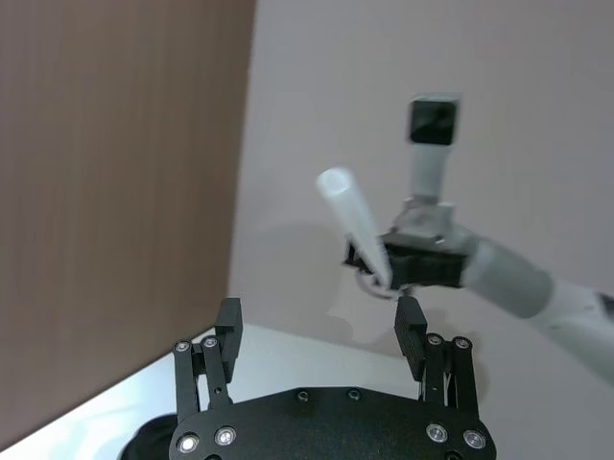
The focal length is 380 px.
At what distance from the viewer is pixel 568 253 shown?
2.223ft

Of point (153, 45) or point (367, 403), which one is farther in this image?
point (153, 45)

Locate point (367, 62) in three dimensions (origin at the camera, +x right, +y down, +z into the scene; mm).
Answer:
(119, -327, 725)

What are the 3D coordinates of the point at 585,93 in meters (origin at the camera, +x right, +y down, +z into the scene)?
(0.475, -0.236, 0.635)

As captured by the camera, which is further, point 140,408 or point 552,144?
point 552,144

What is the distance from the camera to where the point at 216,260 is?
0.74 meters

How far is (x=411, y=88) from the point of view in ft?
2.33

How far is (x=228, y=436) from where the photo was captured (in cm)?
11.1

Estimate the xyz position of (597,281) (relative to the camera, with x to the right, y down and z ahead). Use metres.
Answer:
(0.524, 0.089, 0.672)

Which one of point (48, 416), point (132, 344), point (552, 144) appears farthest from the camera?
point (552, 144)

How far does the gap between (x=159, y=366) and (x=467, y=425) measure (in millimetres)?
582

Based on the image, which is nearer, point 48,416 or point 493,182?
point 48,416

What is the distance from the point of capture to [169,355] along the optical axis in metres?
0.64

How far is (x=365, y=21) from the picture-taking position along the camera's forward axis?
715 millimetres

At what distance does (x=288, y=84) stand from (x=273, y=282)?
416 millimetres

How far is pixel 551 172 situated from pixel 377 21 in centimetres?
42.2

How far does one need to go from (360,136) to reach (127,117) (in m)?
0.44

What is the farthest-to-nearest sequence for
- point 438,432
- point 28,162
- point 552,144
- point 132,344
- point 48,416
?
point 552,144 → point 132,344 → point 48,416 → point 28,162 → point 438,432

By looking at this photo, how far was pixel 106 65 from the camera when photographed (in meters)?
0.42

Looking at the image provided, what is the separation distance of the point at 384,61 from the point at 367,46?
0.143 feet

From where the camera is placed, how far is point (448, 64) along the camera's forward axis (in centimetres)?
68.7

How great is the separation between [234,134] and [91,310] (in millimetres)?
394

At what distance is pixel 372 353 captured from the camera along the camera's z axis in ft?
2.64
